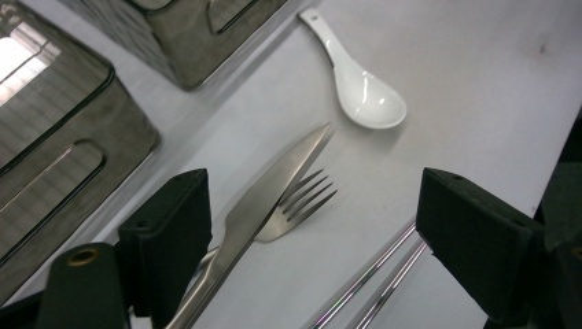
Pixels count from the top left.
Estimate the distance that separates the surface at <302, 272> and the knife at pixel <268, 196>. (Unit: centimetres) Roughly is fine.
5
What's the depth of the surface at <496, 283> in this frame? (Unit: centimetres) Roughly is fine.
7
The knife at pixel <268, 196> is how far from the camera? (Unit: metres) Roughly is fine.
0.20
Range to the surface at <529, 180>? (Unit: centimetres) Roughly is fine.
22
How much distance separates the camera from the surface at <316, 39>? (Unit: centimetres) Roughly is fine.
25
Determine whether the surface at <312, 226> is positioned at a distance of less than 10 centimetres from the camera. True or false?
False
